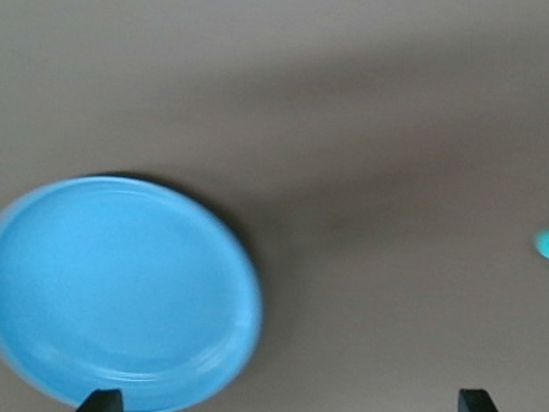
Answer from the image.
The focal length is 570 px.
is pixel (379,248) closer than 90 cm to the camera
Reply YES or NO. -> YES.
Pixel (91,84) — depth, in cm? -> Approx. 38.8 cm.
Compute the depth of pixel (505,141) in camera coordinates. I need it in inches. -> Approx. 15.2 in.
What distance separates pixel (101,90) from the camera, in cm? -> Approx. 38.9 cm.
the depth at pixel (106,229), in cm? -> Approx. 42.0 cm.
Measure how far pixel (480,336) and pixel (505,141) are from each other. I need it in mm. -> Approx. 162 mm.
